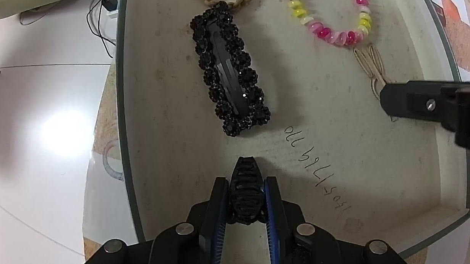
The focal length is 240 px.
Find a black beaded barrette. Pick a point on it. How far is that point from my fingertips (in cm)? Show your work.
Where the fingertips would meet: at (246, 185), depth ≈ 13.1 cm
Black beaded barrette: at (230, 77), depth ≈ 12.5 cm
Forward = object depth - fingertip depth = 12.5 - 13.1 = -0.6 cm
Right of the fingertips ≈ -0.9 cm
Down from the fingertips ≈ -6.0 cm
Straight-line distance = √(forward² + right² + down²) = √((-0.6)² + (-0.9)² + (-6.0)²) = 6.1 cm
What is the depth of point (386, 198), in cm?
13.2
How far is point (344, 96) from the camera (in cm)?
13.8
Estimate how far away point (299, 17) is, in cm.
14.1
